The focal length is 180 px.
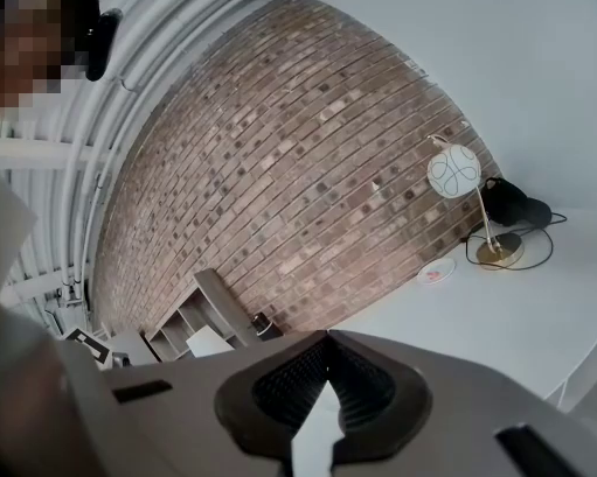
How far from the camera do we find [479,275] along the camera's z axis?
1.112 ft

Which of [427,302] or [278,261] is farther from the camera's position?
[278,261]

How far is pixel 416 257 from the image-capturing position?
60.5cm

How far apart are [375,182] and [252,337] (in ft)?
2.92

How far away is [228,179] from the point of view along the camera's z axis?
80.5 cm

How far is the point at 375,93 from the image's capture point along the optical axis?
569mm

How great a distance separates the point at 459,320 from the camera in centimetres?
29.2

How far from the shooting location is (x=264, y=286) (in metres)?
0.82

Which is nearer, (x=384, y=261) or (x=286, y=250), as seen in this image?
(x=384, y=261)

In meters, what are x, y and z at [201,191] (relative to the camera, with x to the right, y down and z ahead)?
(-0.500, -0.238, 0.863)

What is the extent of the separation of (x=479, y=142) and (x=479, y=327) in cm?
74.5

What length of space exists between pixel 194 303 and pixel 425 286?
113.4 cm

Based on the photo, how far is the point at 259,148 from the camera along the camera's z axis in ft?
2.43

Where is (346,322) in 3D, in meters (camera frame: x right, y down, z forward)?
(0.197, 0.361, 0.690)

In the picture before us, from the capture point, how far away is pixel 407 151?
1.861ft

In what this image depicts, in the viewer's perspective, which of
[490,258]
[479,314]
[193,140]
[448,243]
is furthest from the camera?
[193,140]

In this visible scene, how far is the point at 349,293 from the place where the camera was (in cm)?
70.4

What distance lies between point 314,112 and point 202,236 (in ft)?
2.60

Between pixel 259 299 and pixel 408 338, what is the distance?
66.5 centimetres

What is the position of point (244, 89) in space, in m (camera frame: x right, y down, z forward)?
(-0.291, -0.734, 0.732)

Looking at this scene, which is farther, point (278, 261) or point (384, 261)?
point (278, 261)

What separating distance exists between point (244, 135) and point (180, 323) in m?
1.18

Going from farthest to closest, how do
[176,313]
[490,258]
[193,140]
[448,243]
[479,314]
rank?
[176,313] > [193,140] > [448,243] > [490,258] > [479,314]
